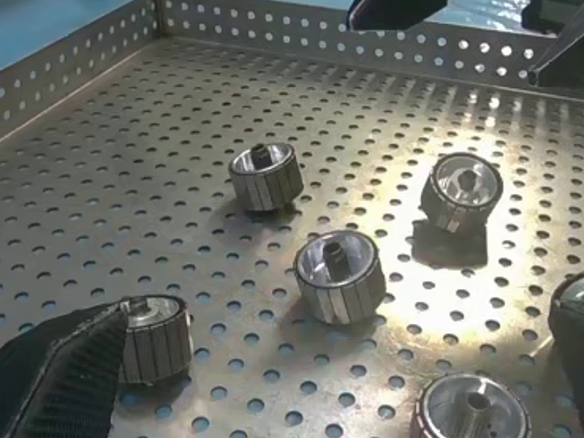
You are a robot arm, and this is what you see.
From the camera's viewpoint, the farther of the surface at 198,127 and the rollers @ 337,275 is the surface at 198,127.
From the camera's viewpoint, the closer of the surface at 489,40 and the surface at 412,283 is the surface at 412,283.
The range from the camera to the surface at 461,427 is 19.9 cm.
